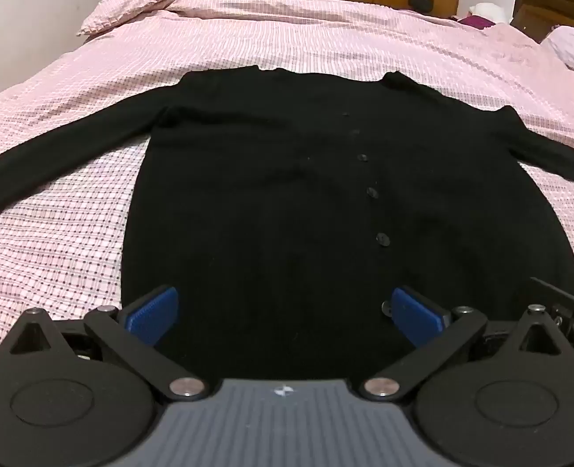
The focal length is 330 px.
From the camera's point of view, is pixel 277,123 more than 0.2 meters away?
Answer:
yes
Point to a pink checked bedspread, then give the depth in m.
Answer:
65,243, 0.23 meters
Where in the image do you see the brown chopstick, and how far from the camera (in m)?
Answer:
No brown chopstick in view, so I can't say.
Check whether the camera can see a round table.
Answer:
no
